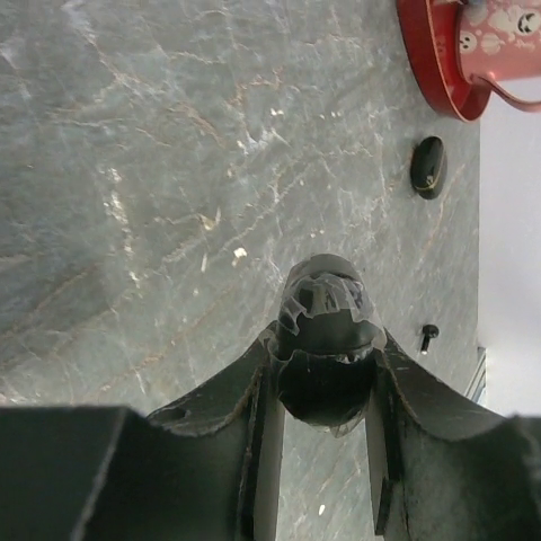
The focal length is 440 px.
my fingertips and the red plate at column 428, row 25: how far apart? Tell me briefly. Answer: 284mm from the fingertips.
